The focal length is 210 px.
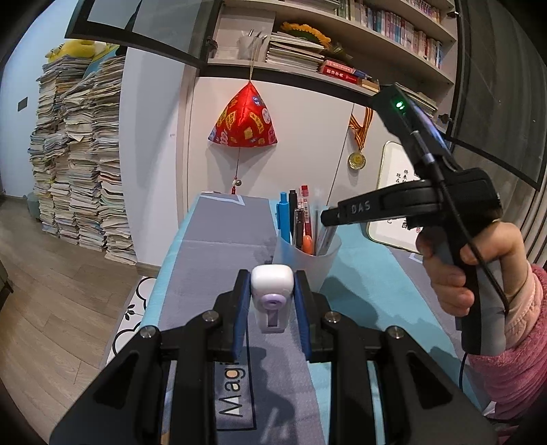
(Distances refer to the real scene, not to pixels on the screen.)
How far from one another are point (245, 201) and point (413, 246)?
1.379ft

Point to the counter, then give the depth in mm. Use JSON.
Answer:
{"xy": [212, 259], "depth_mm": 306}

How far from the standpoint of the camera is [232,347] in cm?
6.2

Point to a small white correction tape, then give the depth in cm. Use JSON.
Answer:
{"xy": [272, 294], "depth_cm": 11.2}

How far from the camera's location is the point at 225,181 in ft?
2.31

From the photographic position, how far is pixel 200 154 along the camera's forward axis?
0.65 meters

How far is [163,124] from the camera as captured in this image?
1.709 feet

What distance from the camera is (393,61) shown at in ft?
2.08

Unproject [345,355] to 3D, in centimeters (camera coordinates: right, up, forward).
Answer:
(2.2, -4.2, 5.4)

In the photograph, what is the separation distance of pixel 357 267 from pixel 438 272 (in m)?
0.24

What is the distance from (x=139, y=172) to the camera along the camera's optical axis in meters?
0.59

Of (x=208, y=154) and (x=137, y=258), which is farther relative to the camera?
(x=137, y=258)

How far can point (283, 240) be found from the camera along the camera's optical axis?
0.734 feet

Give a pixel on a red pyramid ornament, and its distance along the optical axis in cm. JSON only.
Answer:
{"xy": [244, 119], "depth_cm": 46.0}

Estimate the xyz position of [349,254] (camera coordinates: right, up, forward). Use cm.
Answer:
(14.4, -6.0, 38.3)

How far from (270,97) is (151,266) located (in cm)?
82.7

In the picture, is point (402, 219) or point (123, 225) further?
point (123, 225)

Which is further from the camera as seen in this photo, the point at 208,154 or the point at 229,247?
the point at 208,154

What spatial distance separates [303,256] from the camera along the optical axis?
0.21 meters

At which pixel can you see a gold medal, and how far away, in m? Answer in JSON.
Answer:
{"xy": [356, 159], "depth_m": 0.675}

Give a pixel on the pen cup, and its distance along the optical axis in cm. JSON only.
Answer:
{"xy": [307, 259], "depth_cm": 21.2}

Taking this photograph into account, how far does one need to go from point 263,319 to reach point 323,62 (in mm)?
749
